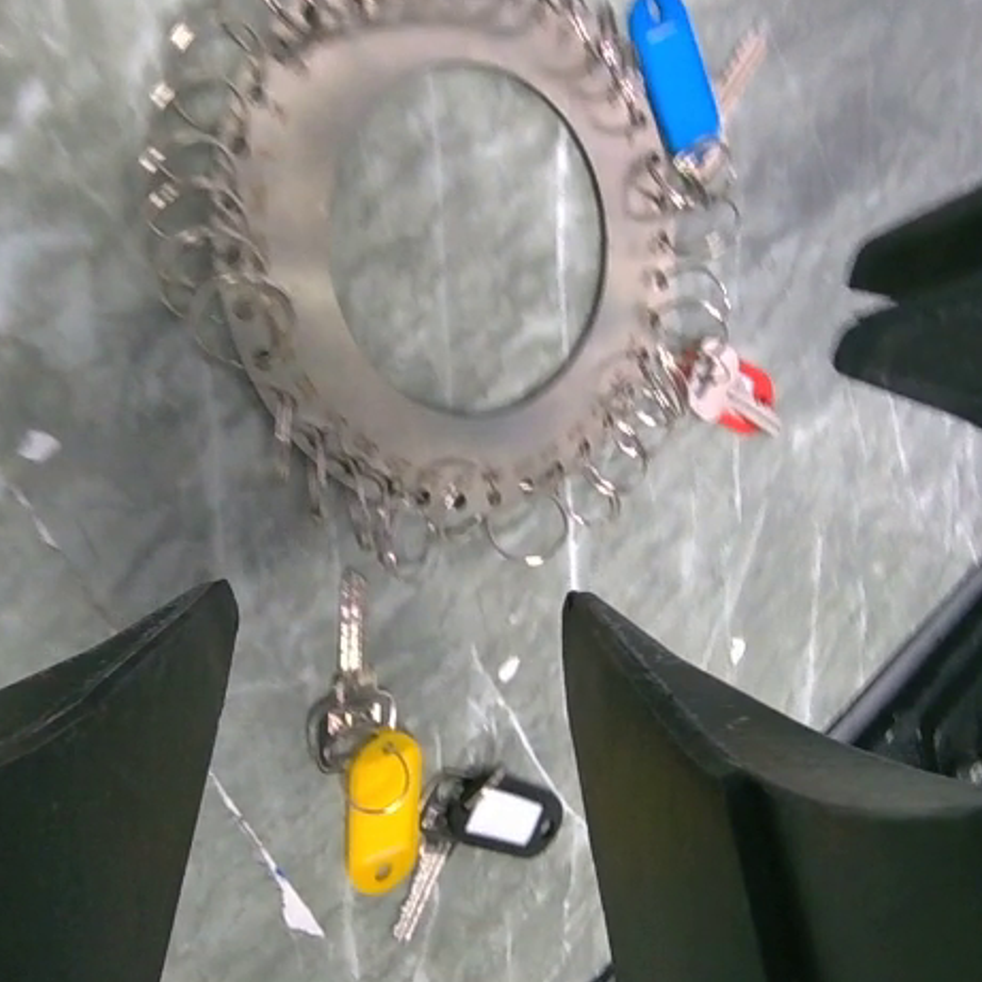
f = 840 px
Moving the blue-tagged key near 678,86 over to the yellow-tagged key near 380,778 requires a horizontal shift in the frame to the left.
Relative to the black-tagged key near 503,814, the gripper is on the left.
The way the blue-tagged key near 678,86 must go, vertically in the frame, to land at the yellow-tagged key near 380,778 is down.
